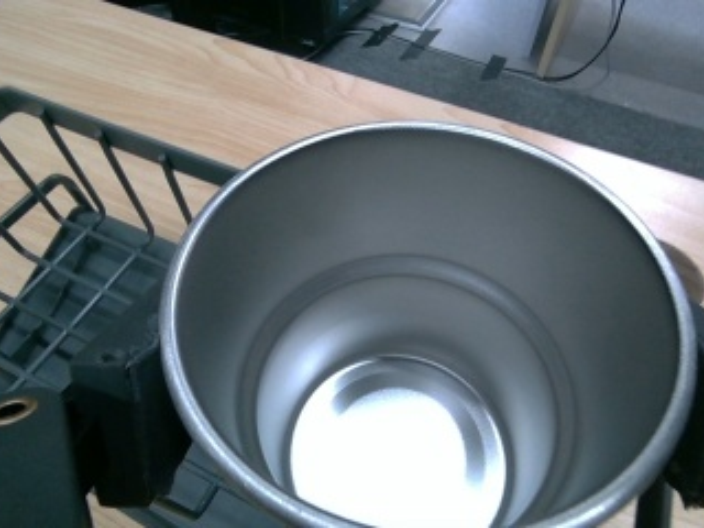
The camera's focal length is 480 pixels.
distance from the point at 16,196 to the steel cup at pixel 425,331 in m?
about 0.283 m
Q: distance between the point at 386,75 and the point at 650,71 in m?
about 0.858 m
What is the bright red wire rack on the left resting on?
It's dark, not red, and it's on a wooden surface.
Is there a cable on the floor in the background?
Yes, a dark cable.
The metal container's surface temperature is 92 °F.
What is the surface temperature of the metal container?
The metal container's surface temperature is 92 °F.
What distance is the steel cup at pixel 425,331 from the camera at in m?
about 0.112 m
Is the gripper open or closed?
The gripper is open, with its fingers spread on either side of the photo.
